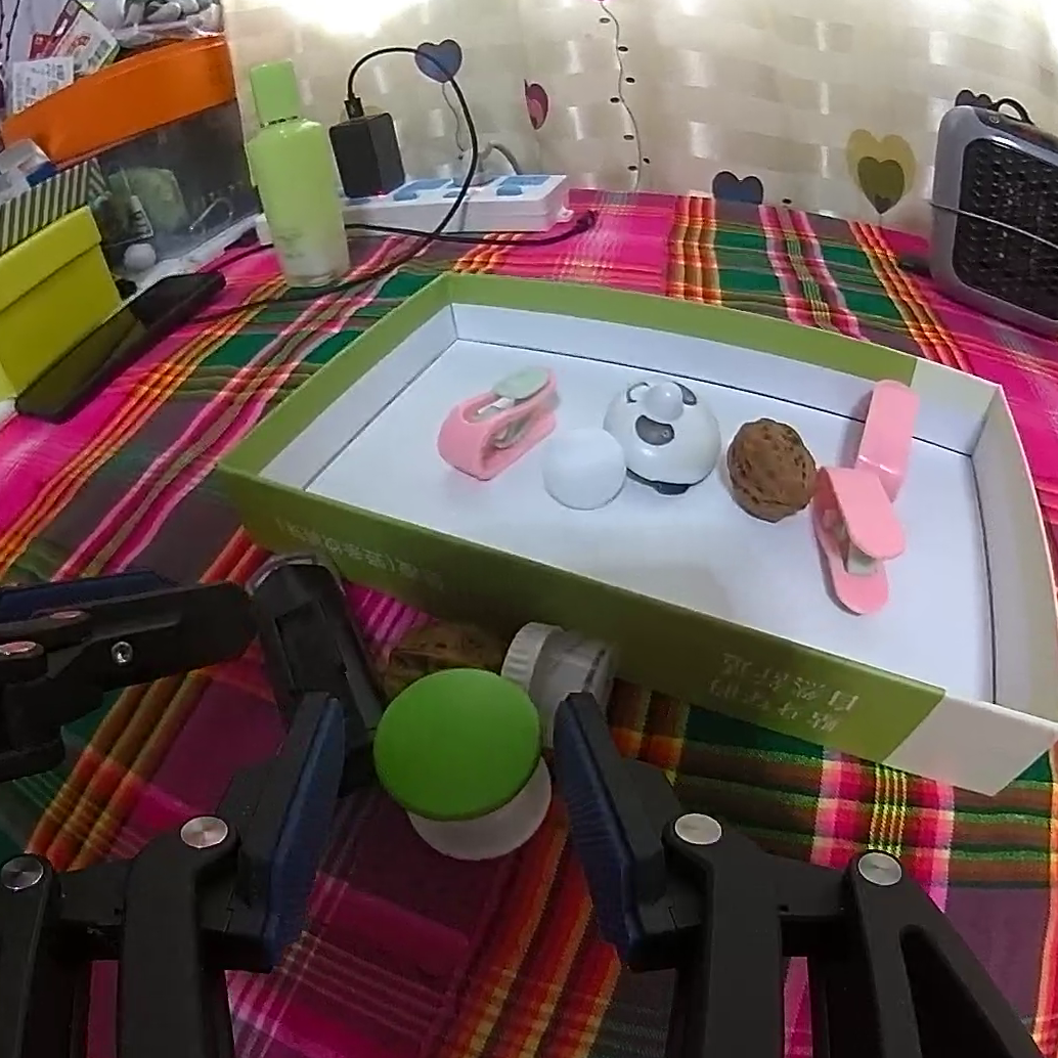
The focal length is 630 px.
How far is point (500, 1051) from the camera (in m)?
0.098
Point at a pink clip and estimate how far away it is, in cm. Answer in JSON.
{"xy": [863, 522], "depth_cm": 14.3}
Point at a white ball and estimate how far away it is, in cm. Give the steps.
Pixel: (583, 468)
Endpoints: (541, 469), (625, 469)
Span in the image = 625 - 541 = 84 px
True span ≈ 2.6 cm
Depth = focal length × true span / span in the image = 630 × 2.6 / 84 = 19.5 cm
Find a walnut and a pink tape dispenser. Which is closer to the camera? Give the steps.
Walnut: pixel (433, 660), depth ≈ 14.2 cm
Pink tape dispenser: pixel (499, 430), depth ≈ 20.6 cm
Comparison: 14.2 < 20.6
Closer: walnut
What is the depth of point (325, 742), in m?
0.098
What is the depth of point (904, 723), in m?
0.107
